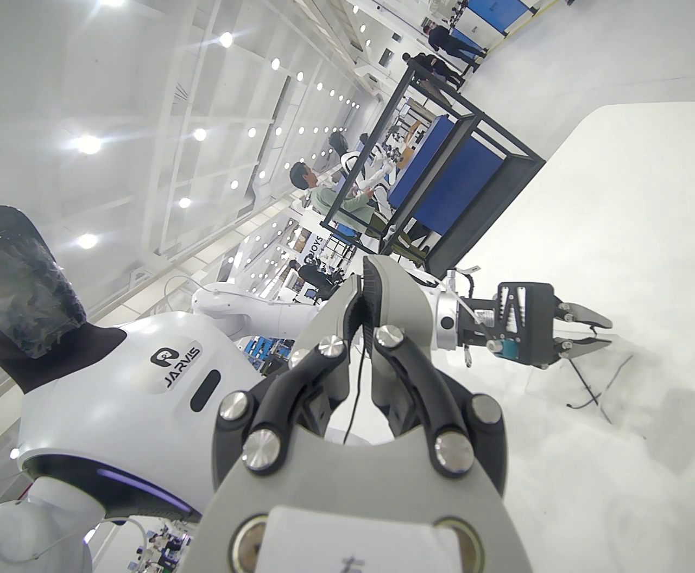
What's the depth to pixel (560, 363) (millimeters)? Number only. 343
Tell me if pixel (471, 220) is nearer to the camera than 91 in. Yes.
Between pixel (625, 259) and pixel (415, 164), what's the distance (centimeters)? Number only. 160.6
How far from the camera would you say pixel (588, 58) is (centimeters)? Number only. 192.5
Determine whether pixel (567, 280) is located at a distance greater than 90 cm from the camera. No.
